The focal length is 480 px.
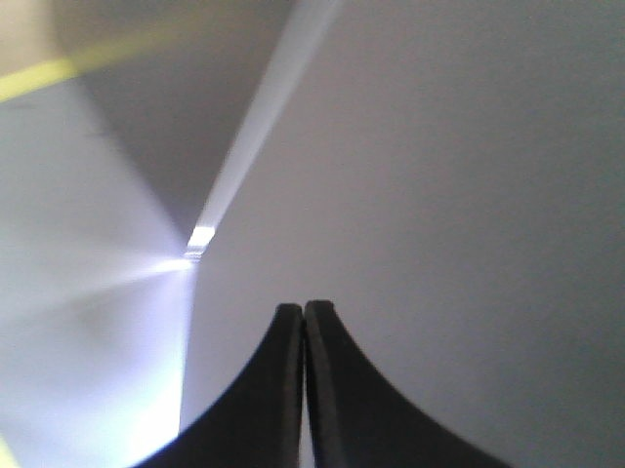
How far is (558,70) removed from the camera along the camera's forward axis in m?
0.210

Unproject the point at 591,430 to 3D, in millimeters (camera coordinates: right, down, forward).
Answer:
(110, 82, 182)

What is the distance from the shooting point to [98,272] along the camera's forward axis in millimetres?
1014

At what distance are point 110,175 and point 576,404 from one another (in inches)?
41.14

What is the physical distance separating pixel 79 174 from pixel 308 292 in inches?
31.53

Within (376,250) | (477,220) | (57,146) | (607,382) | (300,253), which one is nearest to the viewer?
(607,382)

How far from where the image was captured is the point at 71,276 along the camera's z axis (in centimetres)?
100.5

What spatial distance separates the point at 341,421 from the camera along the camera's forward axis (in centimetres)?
6.8

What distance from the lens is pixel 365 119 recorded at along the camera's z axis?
0.366 m

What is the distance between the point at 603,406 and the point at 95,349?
97.5cm

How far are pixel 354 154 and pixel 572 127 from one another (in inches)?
7.63

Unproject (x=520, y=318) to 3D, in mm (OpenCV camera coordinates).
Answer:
(102, 49, 224)

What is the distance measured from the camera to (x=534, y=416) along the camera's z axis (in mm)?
209

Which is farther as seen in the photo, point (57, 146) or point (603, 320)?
point (57, 146)

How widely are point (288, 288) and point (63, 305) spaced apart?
2.218 ft

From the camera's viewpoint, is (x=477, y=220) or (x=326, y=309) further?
(x=477, y=220)

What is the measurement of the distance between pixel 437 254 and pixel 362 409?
0.225 metres

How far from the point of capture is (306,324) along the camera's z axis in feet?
0.345

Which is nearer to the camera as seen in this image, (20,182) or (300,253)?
(300,253)

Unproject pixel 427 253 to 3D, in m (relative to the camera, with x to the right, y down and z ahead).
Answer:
(0.078, 0.026, 0.294)

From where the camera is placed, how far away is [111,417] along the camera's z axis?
95.6cm

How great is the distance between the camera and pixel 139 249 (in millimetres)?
1041

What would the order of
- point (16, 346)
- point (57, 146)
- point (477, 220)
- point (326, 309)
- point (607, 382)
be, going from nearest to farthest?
point (326, 309), point (607, 382), point (477, 220), point (16, 346), point (57, 146)
